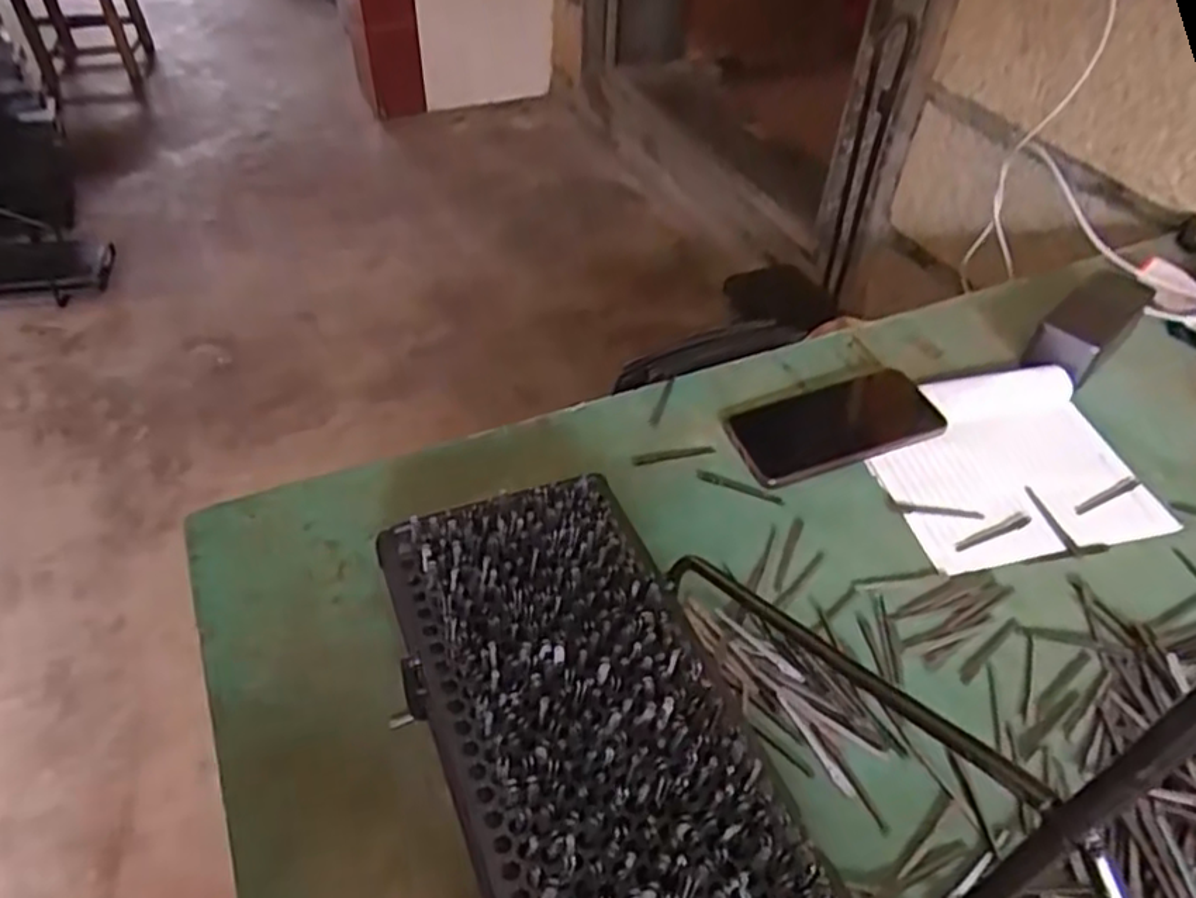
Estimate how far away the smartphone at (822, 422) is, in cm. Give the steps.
Edges: (739, 455), (927, 398)
True size across the line of sight ≈ 15.5 cm
Size in the image = √((927 − 739)² + (455 − 398)²) = 196 px
Focal length ≈ 820 px
Depth = focal length × true size / size in the image = 820 × 15.5 / 196 = 64.8 cm
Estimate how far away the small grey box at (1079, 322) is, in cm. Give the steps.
Edges: (1120, 273), (1031, 367)
True size across the line of sight ≈ 11.4 cm
Size in the image = √((1120 − 1031)² + (367 − 273)²) = 129 px
Depth = focal length × true size / size in the image = 820 × 11.4 / 129 = 72.5 cm
